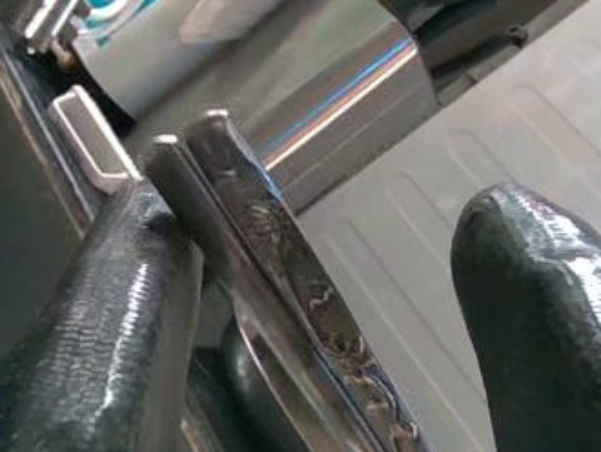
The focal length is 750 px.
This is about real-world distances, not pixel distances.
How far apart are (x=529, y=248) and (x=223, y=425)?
32.3 cm

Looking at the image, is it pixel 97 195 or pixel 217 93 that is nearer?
pixel 97 195

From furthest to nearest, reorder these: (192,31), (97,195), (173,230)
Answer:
1. (192,31)
2. (97,195)
3. (173,230)

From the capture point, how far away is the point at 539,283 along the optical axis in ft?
0.247

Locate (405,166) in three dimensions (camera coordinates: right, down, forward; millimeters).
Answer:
(113, -65, 787)

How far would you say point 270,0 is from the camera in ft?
1.739

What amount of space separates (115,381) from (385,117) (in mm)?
505

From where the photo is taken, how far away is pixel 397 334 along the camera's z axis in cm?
73.3

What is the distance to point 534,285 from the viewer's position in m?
0.076

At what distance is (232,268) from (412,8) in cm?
47.5

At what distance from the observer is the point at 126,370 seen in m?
0.062

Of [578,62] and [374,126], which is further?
[578,62]

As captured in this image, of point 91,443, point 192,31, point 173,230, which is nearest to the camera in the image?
point 91,443

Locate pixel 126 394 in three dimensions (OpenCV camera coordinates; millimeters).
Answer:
(-15, 14, 61)

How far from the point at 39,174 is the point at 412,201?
441 mm

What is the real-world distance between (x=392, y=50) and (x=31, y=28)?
26.0 cm

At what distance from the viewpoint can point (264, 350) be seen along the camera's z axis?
0.329ft

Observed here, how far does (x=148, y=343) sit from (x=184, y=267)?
0.075 ft

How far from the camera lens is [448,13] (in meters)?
0.539

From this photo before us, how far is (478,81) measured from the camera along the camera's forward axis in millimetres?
799

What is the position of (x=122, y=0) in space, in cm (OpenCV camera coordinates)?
(-10.9, -13.9, 43.4)

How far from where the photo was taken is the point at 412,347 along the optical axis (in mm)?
725
